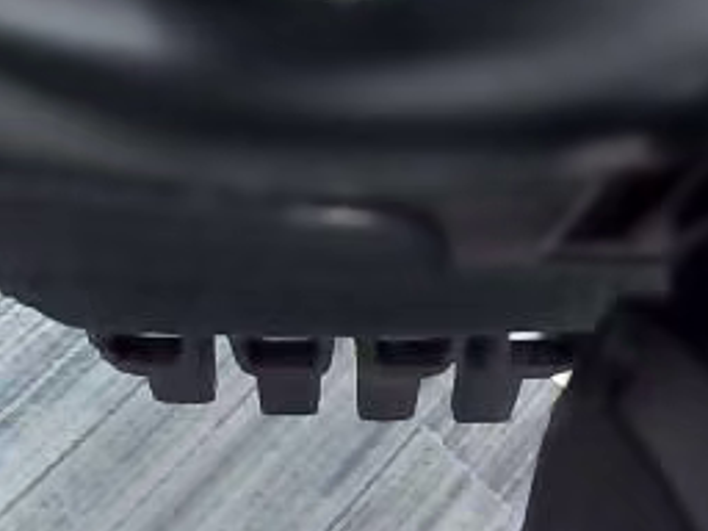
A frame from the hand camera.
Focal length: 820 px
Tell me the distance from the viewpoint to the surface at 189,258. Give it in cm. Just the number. 6.0
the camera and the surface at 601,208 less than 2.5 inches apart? Yes
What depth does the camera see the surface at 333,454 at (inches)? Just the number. 24.3
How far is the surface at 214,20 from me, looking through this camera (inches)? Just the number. 1.7
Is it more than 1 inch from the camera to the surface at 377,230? Yes
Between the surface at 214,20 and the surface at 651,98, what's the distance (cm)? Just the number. 2.2
